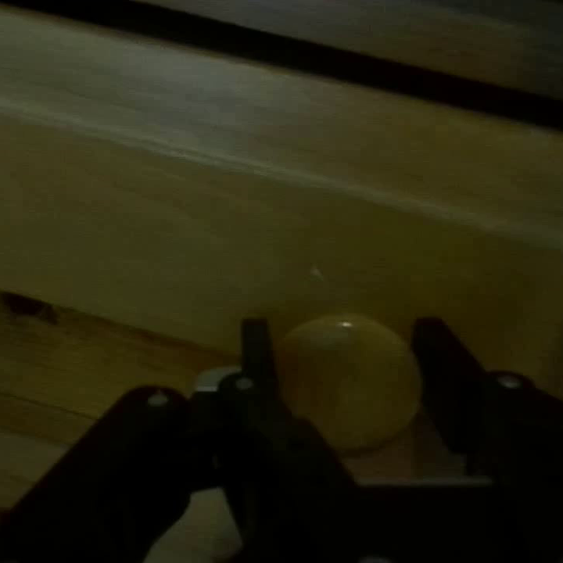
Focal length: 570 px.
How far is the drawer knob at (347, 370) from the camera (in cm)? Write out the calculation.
Actual size ~ 4.1 cm
Edges: (335, 314), (365, 448)
Size in the image = sqrt((365 - 335)**2 + (448 - 314)**2) = 137 px
Distance = focal length * actual size / size in the image = 570 * 4.1 / 137 = 17.1 cm
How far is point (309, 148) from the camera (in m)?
0.155
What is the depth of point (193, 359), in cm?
18.8
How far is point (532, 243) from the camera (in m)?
0.154
